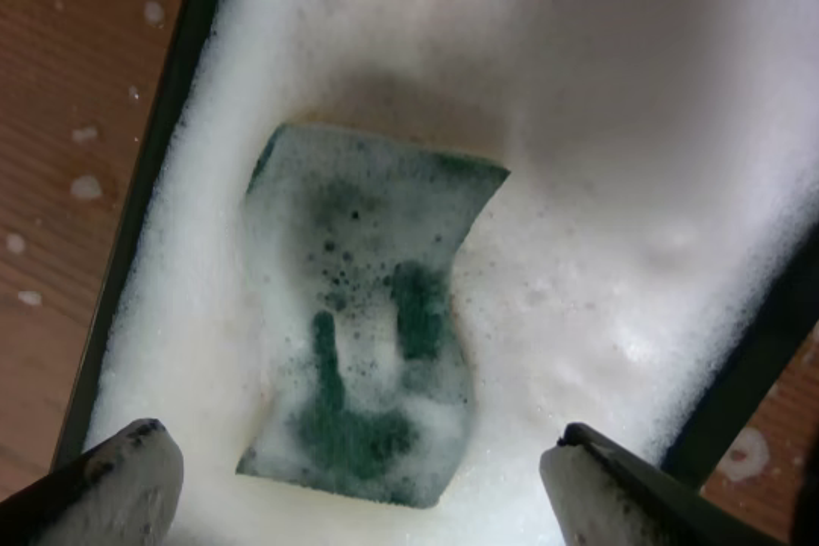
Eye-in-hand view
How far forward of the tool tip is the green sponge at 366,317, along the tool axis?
3 in.
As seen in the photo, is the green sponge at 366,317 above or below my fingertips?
Above.
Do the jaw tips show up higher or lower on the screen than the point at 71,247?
Lower.
